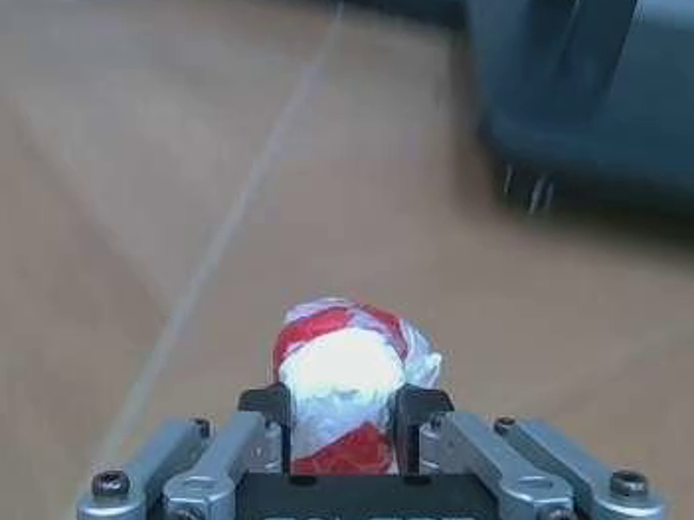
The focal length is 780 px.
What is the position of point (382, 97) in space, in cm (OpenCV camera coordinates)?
(3.5, -15.7, 75.0)

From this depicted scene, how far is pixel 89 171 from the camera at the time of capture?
0.535 m

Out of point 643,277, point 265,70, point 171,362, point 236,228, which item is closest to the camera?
point 171,362

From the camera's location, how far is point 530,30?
0.719m

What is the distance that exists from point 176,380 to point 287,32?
567 millimetres

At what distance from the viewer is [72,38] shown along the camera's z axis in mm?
729

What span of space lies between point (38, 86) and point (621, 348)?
19.41 inches

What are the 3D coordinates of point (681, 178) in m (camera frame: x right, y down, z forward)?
(0.221, -0.054, 0.523)

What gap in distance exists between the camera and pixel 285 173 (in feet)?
1.931

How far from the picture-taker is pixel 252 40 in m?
0.817

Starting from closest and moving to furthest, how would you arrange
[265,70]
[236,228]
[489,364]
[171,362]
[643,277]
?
[171,362]
[489,364]
[236,228]
[643,277]
[265,70]

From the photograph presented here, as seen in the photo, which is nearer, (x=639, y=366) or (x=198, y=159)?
(x=639, y=366)

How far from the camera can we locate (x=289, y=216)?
1.759ft

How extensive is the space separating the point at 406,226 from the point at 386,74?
30.1 cm

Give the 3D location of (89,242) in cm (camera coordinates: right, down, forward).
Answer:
(-15.6, -1.1, 46.6)

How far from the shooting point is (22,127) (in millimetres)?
568

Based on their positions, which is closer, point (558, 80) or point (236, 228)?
point (236, 228)

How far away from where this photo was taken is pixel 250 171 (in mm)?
580

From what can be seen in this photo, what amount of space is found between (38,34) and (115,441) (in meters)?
0.517

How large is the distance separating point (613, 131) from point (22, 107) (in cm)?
44.3

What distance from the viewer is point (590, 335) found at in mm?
490

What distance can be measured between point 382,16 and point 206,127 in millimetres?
410

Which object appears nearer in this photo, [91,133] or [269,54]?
[91,133]
